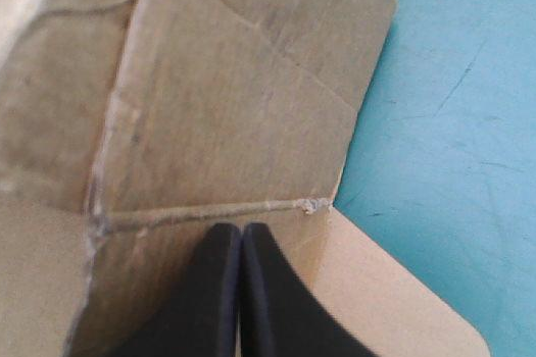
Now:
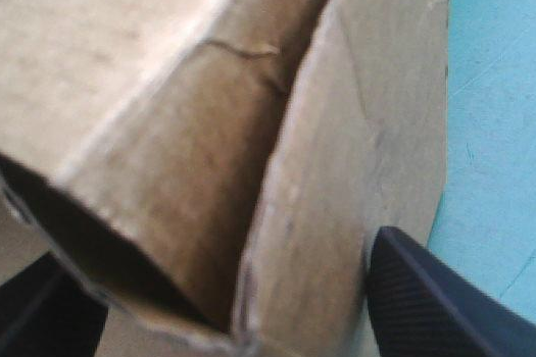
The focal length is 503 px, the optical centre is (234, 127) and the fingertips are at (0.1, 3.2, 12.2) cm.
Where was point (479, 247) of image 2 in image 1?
[420, 66]
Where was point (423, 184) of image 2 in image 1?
[355, 26]
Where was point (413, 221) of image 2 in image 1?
[346, 61]
